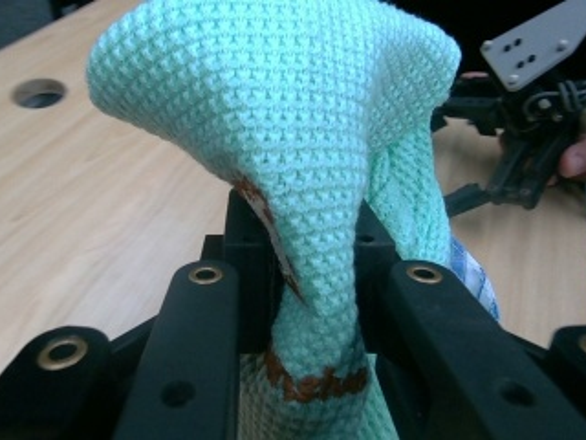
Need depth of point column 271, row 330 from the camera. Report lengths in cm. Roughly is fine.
9
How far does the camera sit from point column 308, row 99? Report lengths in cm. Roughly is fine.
8
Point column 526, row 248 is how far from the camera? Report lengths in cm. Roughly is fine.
35
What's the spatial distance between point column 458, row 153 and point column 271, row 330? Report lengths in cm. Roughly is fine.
39
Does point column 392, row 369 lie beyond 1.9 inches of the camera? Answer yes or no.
yes
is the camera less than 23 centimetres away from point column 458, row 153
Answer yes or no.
no
